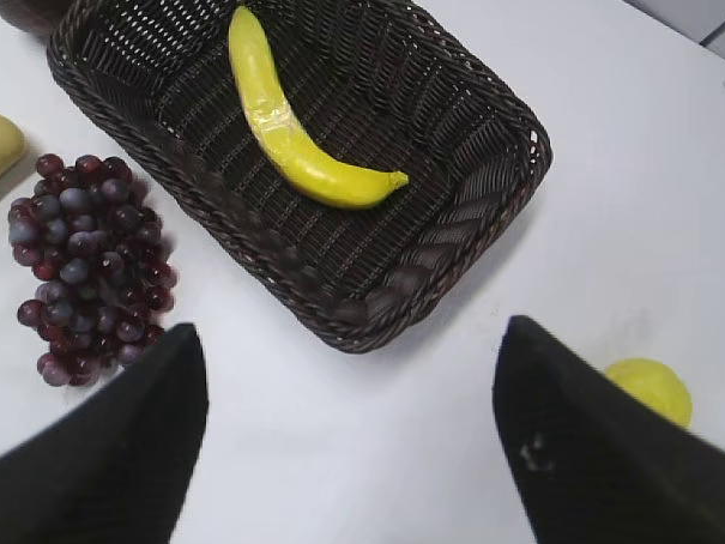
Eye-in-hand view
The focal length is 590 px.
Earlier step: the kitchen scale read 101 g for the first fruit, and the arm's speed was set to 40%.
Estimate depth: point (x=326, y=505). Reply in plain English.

It's about 0.409 metres away.

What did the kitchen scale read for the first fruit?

101 g

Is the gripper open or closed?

The gripper is open.

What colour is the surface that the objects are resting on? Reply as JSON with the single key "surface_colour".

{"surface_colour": "white"}

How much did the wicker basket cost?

Can't tell from the photo.

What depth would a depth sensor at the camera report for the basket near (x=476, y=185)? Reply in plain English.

Estimated at 0.393 metres.

